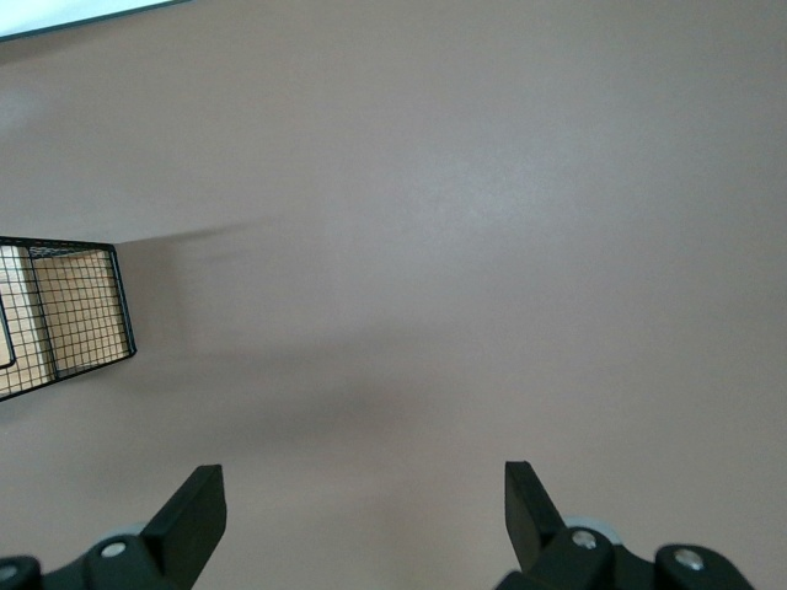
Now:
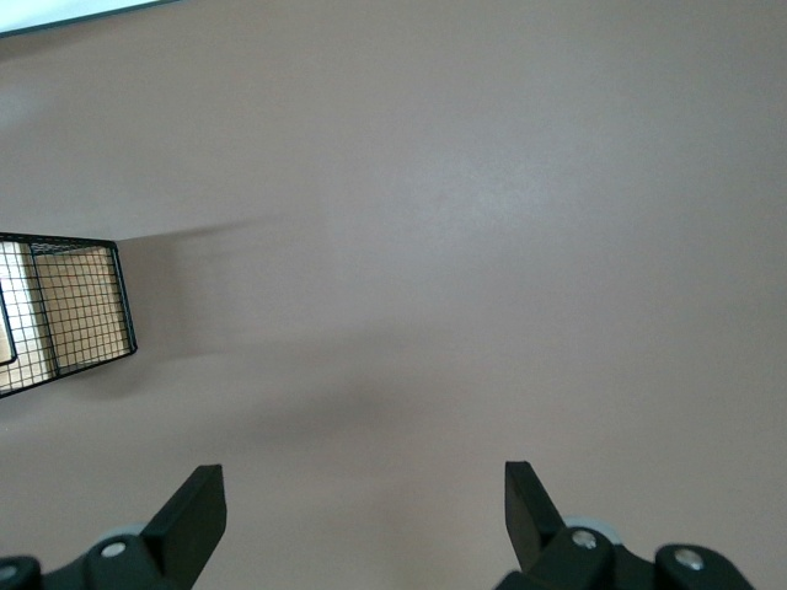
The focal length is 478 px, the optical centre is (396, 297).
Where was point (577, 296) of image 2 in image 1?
[575, 296]
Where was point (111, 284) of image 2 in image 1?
[110, 287]
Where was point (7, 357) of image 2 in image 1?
[6, 360]
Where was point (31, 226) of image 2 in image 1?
[29, 230]
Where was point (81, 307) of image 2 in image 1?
[80, 311]
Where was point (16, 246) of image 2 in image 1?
[14, 250]
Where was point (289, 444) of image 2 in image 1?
[289, 446]
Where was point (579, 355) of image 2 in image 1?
[578, 355]
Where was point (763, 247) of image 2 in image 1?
[760, 246]
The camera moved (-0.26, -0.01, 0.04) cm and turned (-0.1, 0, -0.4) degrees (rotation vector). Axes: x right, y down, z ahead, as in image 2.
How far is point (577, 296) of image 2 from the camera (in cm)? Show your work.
In image 1: (575, 296)
Lens distortion: small
Corrected for the turn = (575, 296) rotated by (0.1, 0, 0.4) degrees = (575, 296)
Shift in x = 575 - 577 = -2 px, too small to triangulate
Depth ≈ 62.6 cm
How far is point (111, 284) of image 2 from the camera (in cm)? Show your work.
In image 1: (110, 287)
Lens distortion: small
Corrected for the turn = (110, 287) rotated by (0.1, 0, 0.4) degrees = (110, 284)
Shift in x = 110 - 111 = -1 px, too small to triangulate
Depth ≈ 64.3 cm
